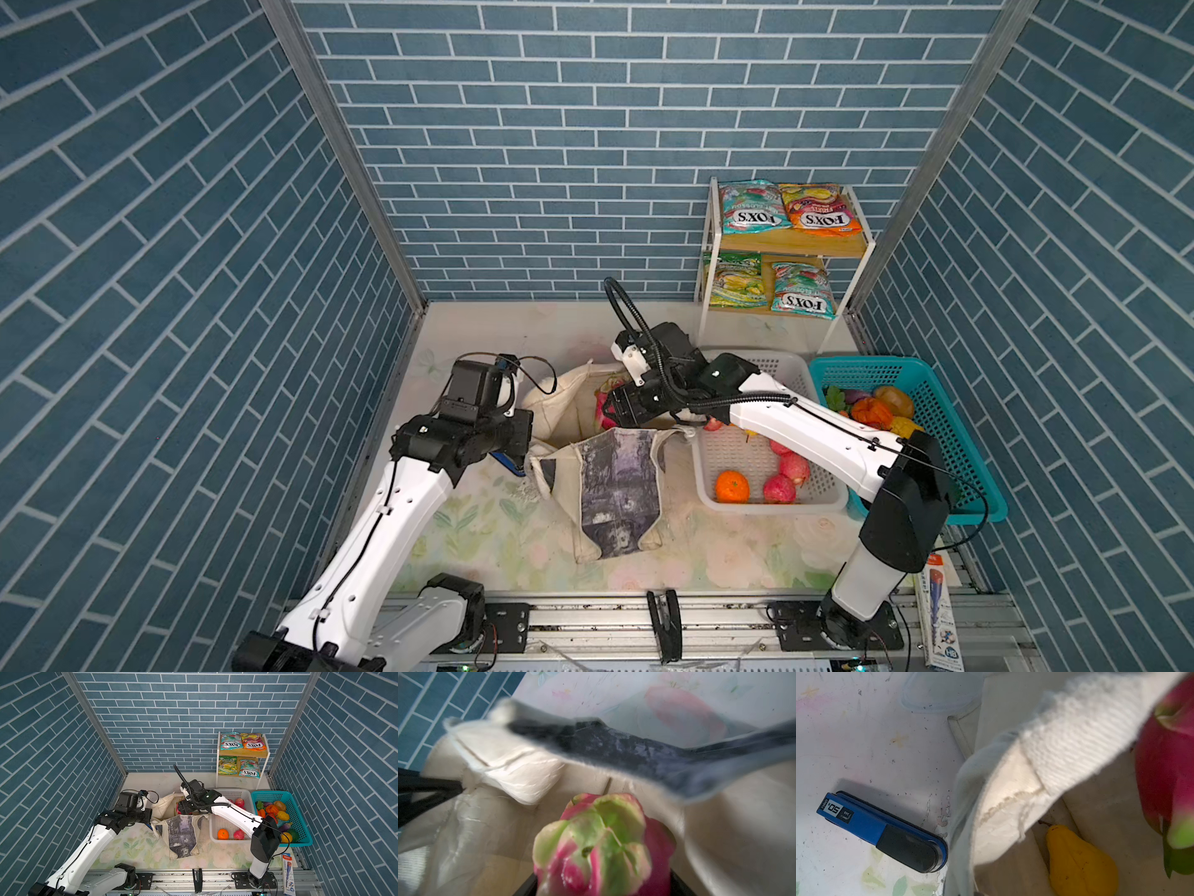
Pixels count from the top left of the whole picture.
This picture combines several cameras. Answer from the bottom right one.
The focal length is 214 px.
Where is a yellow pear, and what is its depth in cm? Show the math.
Pixel: (1080, 867)
Edge pixels: (1058, 895), (1093, 845)
Apparent size = sqrt((1093 - 1058)^2 + (895 - 845)^2) = 61 px
Actual size ≈ 6.1 cm
Distance from the camera = focal length * actual size / apparent size = 214 * 6.1 / 61 = 21.4 cm
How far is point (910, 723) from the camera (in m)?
0.294
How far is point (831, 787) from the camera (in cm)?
26.8
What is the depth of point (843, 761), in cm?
27.7
